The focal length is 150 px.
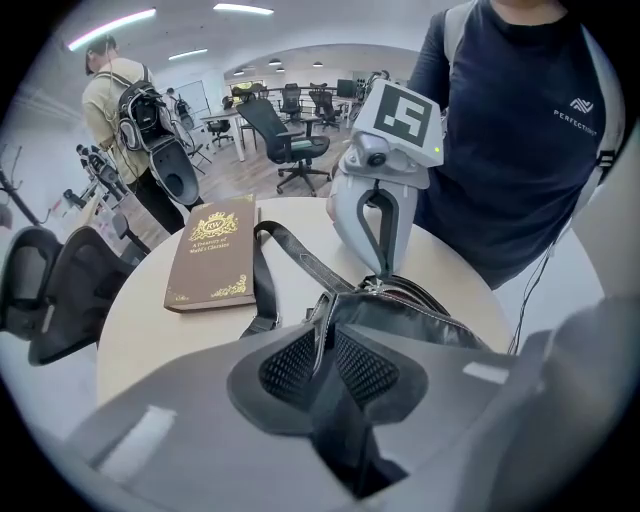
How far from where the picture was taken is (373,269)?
0.157 meters

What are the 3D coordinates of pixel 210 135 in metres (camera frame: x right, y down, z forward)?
(-1.899, -2.012, 1.829)

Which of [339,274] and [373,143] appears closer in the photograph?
[373,143]

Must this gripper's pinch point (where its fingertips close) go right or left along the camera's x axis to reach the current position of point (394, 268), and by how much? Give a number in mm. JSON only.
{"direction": "right", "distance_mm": 72}

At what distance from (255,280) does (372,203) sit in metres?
0.187

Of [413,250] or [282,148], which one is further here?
[282,148]

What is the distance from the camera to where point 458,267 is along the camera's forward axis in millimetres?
279

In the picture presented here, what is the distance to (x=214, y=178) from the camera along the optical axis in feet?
5.084

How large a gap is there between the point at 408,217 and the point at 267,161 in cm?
214.3

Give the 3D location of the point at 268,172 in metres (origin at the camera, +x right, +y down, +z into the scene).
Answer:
(-0.625, -0.950, 1.604)

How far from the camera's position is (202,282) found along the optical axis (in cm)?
18.5

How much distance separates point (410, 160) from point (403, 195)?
3.9cm

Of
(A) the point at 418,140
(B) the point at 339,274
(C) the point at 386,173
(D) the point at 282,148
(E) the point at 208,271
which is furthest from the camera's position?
(D) the point at 282,148

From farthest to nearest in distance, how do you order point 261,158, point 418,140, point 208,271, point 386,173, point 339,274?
point 261,158 → point 339,274 → point 208,271 → point 386,173 → point 418,140

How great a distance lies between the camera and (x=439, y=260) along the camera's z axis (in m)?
0.288

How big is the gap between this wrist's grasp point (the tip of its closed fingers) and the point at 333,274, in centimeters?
14.3

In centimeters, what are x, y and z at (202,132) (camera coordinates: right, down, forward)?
(-201.6, -204.3, 173.0)

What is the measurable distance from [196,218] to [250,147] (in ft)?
8.423

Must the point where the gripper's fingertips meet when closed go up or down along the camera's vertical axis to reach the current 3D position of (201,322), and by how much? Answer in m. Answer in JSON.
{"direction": "down", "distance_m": 0.060}

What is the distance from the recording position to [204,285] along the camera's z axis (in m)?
0.184

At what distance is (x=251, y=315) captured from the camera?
208 mm

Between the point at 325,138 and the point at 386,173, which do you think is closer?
the point at 386,173

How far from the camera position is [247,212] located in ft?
0.853

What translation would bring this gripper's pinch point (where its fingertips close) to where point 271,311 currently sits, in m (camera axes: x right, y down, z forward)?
(-0.079, 0.031, 0.091)

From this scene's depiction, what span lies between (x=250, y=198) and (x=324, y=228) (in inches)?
6.56

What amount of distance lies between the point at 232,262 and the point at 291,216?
0.547ft

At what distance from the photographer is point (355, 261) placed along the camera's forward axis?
274 mm
